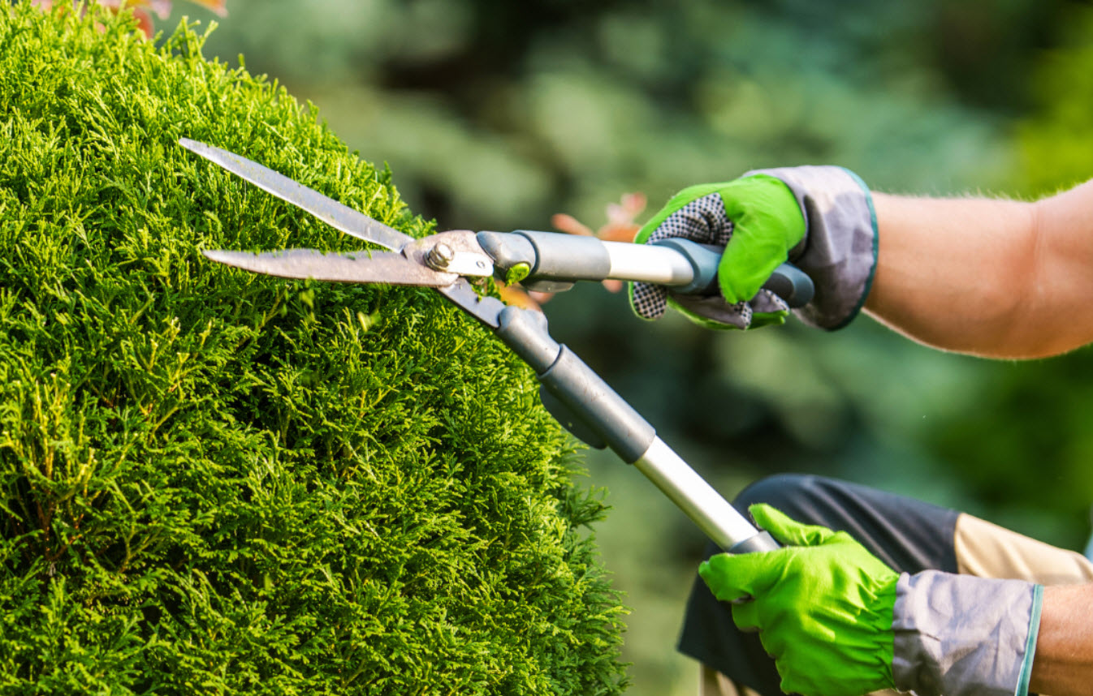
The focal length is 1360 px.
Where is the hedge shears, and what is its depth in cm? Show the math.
Pixel: (524, 326)
Edges: (183, 138), (774, 544)
Apparent span = √((774 − 183)² + (544 − 138)²) = 717 px
Real span ≈ 52.8 cm
Depth = focal length × real span ÷ apparent span = 1360 × 52.8 ÷ 717 = 100.2 cm
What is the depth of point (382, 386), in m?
0.930
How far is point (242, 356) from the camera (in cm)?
90.0
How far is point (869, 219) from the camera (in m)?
1.384
